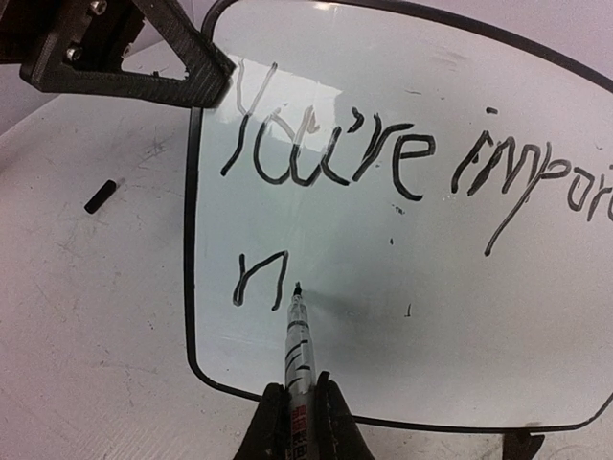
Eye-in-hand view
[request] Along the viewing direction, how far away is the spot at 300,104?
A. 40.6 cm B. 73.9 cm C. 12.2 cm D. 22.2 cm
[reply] C.
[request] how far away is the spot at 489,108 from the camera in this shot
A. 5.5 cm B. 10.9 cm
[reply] B.
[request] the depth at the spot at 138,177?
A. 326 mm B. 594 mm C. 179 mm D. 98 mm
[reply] A.
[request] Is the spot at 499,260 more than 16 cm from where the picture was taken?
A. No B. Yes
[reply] A.
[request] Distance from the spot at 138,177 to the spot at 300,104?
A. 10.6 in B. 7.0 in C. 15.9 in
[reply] A.
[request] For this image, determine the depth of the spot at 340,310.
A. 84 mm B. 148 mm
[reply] B.
